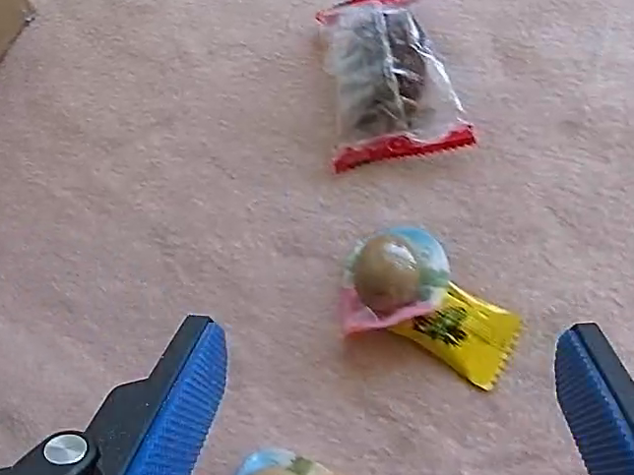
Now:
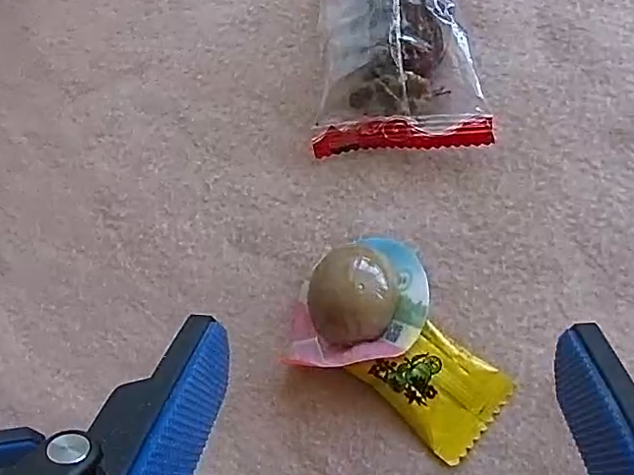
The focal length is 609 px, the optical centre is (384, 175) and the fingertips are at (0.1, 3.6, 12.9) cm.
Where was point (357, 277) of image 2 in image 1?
[390, 257]
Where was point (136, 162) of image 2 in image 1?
[181, 199]
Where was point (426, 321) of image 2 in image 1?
[448, 282]
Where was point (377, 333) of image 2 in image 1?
[413, 297]
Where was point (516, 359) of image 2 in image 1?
[519, 301]
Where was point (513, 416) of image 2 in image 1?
[526, 345]
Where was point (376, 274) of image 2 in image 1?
[405, 253]
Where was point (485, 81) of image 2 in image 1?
[460, 97]
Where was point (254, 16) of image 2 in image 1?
[260, 66]
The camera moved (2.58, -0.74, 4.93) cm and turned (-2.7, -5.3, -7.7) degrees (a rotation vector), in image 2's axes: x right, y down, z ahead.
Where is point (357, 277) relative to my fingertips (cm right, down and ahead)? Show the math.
In image 1: (390, 257)
Lens distortion: small
With the camera's turn undone = (390, 257) rotated by (2.7, 5.3, 7.7) degrees = (437, 232)
Shift in x = 437 − 357 = 80 px
Pixels from centre = 437 − 384 = 53 px
Depth = (focal length × move right − pixels from centre × move ahead) / shift = (609 × 2.58 − 53 × 4.93) / 80 = (1571.22 − 261.29) / 80 = 1309.93 / 80 = 16.4 cm
Right of the camera = (x − centre x) × depth / focal length = (357 − 384) × 16.4 / 609 = -0.7 cm
Down from the camera = (y − centre y) × depth / focal length = (277 − 175) × 16.4 / 609 = 2.7 cm
Offset = (right, down, depth) − fingertips = (-0.7, 2.7, 16.4) − (0.1, 3.6, 12.9) = (-0.8, -0.9, 3.5) cm
Between the fingers? no
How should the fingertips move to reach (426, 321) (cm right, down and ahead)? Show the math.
In image 1: (448, 282)
Lens distortion: small
With the camera's turn undone = (448, 282) rotated by (2.7, 5.3, 7.7) degrees = (492, 265)
Shift in x = 492 − 426 = 66 px
Pixels from centre = 492 − 384 = 108 px
Depth = (focal length × move right − pixels from centre × move ahead) / shift = (609 × 2.58 − 108 × 4.93) / 66 = (1571.22 − 532.44) / 66 = 1038.78 / 66 = 15.7 cm
Right of the camera = (x − centre x) × depth / focal length = (426 − 384) × 15.7 / 609 = 1.1 cm
Down from the camera = (y − centre y) × depth / focal length = (321 − 175) × 15.7 / 609 = 3.8 cm
Offset = (right, down, depth) − fingertips = (1.1, 3.8, 15.7) − (0.1, 3.6, 12.9) = (1.0, 0.2, 2.8) cm
Between the fingers? no
